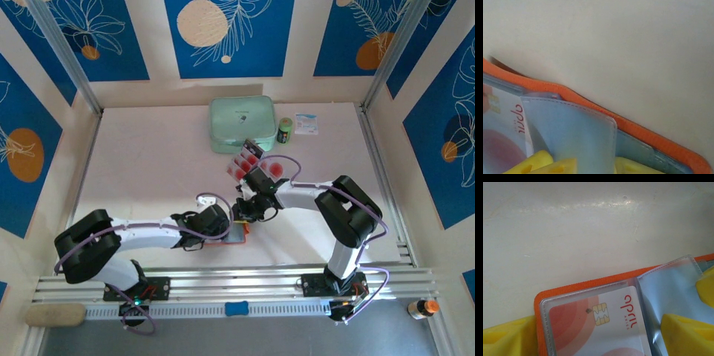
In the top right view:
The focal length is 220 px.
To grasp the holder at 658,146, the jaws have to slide right.
